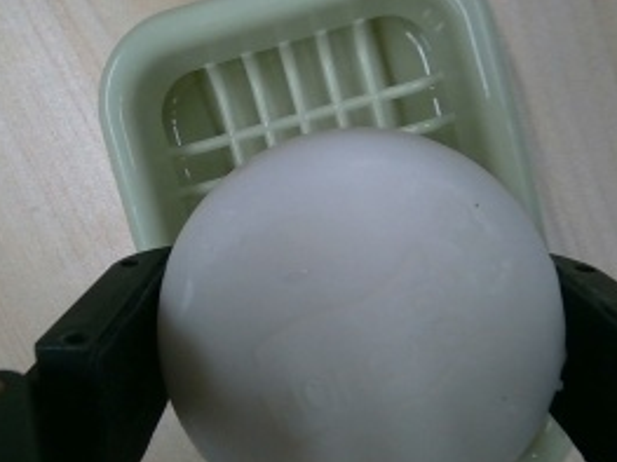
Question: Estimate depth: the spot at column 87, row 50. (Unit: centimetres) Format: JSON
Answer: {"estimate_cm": 13.8}

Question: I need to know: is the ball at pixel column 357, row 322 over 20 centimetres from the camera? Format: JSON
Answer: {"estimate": false}

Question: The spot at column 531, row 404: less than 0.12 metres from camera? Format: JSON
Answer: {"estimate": true}

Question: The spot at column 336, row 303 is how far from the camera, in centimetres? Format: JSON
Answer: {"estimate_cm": 7.0}

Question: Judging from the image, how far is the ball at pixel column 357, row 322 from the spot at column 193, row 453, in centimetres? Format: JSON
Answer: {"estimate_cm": 10.5}

